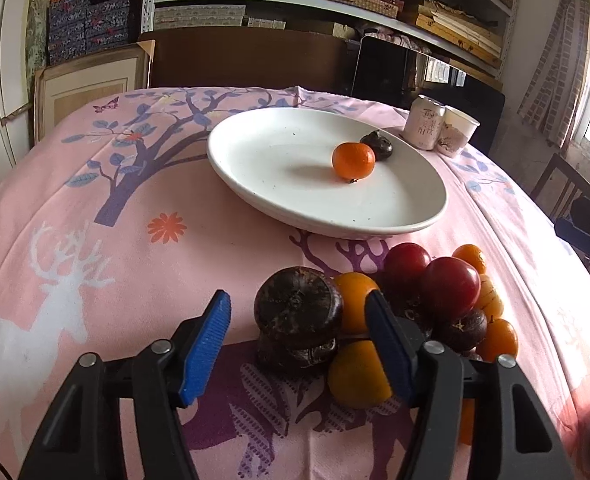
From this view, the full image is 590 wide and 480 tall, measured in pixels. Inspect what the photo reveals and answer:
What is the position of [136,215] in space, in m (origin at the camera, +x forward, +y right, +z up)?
(0.196, -0.135, 0.020)

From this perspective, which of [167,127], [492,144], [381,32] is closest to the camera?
[167,127]

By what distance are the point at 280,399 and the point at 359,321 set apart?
0.197 feet

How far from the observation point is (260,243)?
199 millimetres

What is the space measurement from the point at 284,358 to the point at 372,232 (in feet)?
0.33

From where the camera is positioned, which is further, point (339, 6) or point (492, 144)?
point (492, 144)

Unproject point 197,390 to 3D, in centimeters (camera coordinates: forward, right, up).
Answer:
(7.0, -3.1, -4.8)

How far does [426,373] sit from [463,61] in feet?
5.39

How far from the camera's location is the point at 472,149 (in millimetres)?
468

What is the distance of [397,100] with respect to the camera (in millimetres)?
1021

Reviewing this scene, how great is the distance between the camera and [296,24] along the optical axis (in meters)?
0.94

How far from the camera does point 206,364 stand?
0.272ft

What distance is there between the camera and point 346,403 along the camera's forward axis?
0.11 meters

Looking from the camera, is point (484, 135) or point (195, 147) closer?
point (195, 147)

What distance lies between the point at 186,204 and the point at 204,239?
46 millimetres

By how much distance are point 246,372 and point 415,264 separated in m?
0.12

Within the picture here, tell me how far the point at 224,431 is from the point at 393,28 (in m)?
1.45

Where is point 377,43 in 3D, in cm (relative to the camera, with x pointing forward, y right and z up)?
(84.2, 34.4, 81.0)

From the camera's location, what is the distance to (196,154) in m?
0.27

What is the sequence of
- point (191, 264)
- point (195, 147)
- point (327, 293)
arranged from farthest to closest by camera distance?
point (195, 147), point (191, 264), point (327, 293)

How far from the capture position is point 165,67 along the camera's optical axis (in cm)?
83.3

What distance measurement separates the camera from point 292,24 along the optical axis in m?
0.95

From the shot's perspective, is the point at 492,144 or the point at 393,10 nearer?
the point at 393,10
